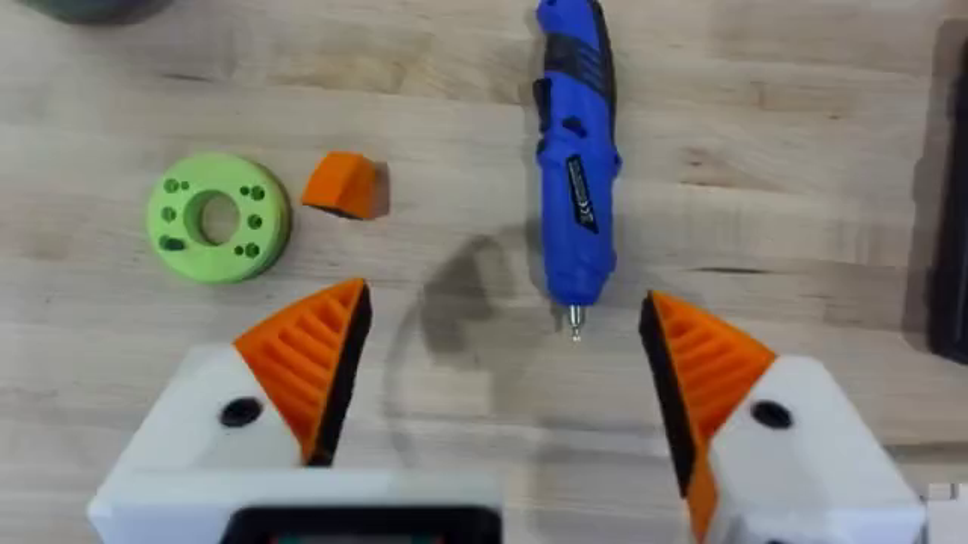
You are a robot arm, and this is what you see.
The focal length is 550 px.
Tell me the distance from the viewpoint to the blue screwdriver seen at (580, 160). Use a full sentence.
The blue screwdriver seen at (580, 160) appears at a camera distance of 34.8 cm.

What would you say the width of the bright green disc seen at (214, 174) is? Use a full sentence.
The bright green disc seen at (214, 174) has a width of 9.1 cm.

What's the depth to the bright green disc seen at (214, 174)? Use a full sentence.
The estimated depth of the bright green disc seen at (214, 174) from the camera is 36.8 cm.

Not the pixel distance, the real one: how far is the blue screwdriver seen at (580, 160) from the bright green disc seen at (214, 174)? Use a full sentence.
Measured in 3D, the distance from the blue screwdriver seen at (580, 160) to the bright green disc seen at (214, 174) is 24.1 cm.

